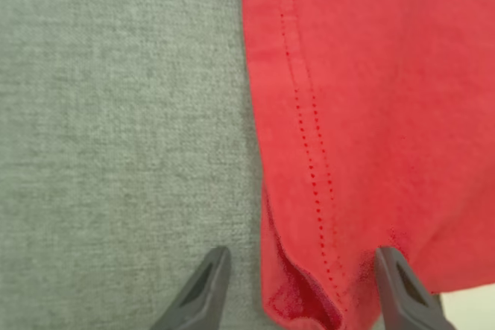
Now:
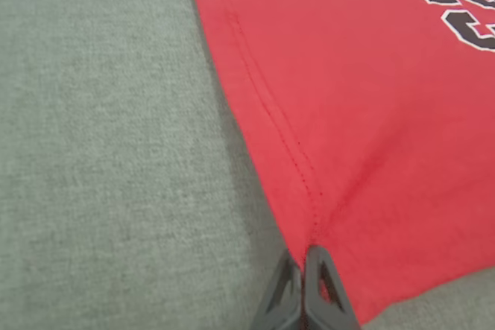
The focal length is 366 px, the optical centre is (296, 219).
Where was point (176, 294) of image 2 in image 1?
[38, 41]
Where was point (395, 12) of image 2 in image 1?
out of view
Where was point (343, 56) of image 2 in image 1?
out of view
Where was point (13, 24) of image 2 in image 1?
out of view
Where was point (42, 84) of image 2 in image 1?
out of view
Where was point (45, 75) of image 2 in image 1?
out of view
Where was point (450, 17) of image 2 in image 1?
out of view
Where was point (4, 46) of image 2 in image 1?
out of view
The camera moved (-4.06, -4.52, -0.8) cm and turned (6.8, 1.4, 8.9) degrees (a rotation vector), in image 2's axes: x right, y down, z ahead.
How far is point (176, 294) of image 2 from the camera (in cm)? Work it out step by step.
In image 1: (38, 41)
Lens distortion: too large to triangulate
Depth ~ 10.2 cm
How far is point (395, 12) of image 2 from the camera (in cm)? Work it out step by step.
In image 1: out of view, so can't triangulate
Depth ~ 19.7 cm
